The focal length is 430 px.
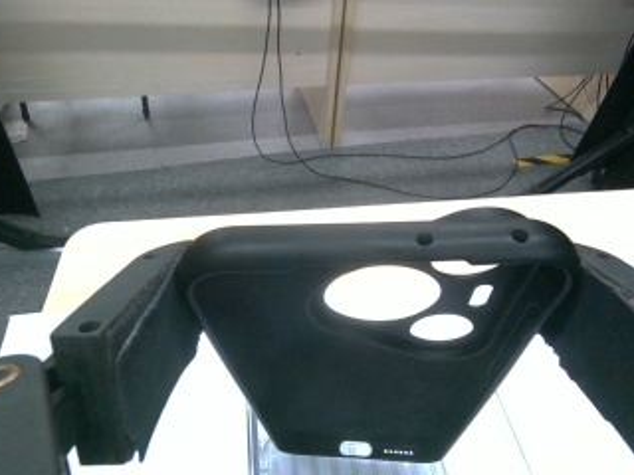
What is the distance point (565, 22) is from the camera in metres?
1.451

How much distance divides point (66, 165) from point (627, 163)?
189.8 cm

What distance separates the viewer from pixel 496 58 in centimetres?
149.7

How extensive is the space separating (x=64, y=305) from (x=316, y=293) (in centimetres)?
26.4

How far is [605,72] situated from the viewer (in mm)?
1640

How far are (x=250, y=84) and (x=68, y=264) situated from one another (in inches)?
45.30

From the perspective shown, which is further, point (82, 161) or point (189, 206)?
point (82, 161)

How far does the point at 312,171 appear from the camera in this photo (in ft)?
5.102

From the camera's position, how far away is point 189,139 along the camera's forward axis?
164.9 centimetres

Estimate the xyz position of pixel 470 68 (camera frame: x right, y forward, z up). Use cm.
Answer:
(54.7, 150.7, 60.3)

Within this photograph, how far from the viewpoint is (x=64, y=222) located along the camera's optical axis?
1333 millimetres

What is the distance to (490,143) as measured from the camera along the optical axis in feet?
5.726

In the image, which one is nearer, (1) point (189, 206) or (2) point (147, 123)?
(1) point (189, 206)

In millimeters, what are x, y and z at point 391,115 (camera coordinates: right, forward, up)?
(318, 1825, 521)

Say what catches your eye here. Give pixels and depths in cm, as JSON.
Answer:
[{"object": "black phone case", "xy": [373, 337], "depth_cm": 10.4}]

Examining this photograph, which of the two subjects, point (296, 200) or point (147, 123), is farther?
point (147, 123)

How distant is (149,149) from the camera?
62.81 inches

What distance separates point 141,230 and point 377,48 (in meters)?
1.239
